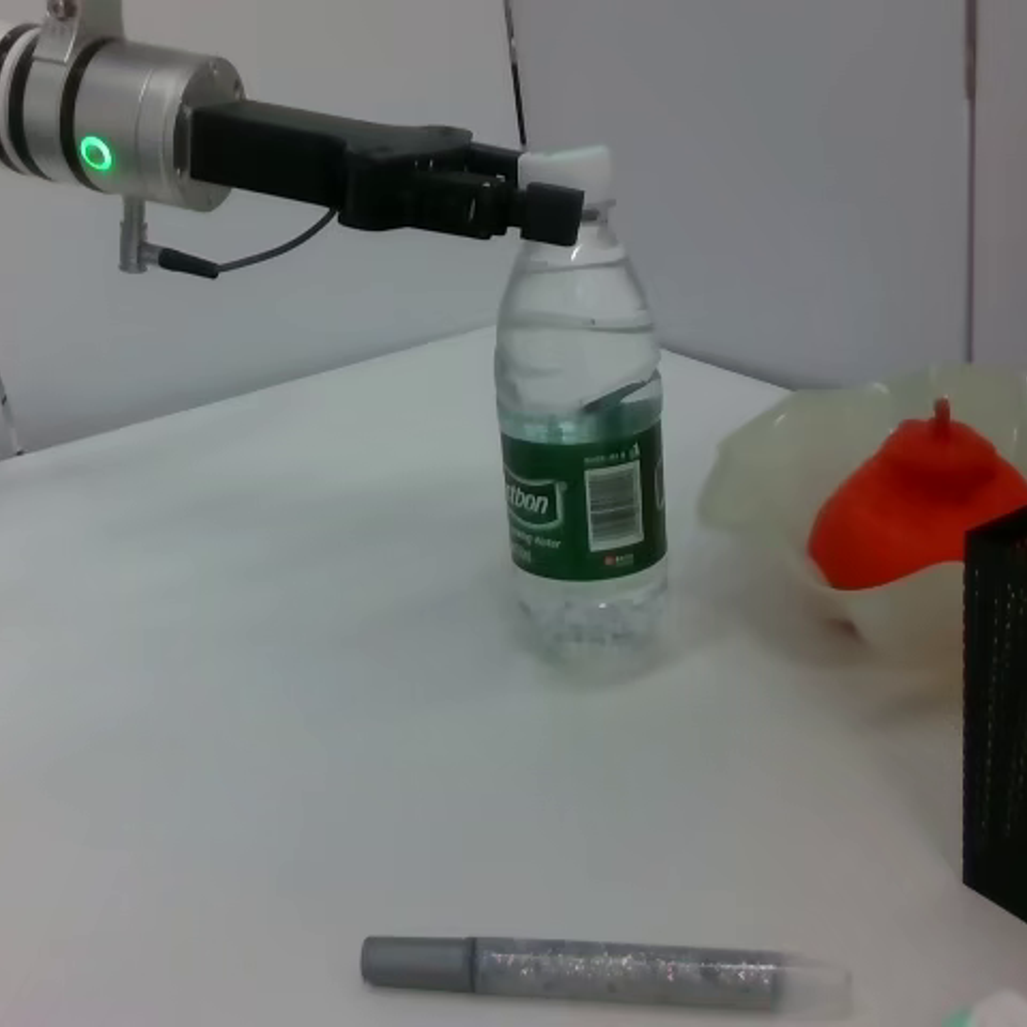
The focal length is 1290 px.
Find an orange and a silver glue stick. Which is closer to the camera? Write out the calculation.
Orange: at (908, 503), depth ~ 47.9 cm
Silver glue stick: at (608, 974), depth ~ 34.4 cm
Compare the depths: 34.4 < 47.9
Closer: silver glue stick
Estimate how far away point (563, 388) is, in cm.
45.9
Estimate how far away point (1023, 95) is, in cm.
56.5
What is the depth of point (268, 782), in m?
0.47
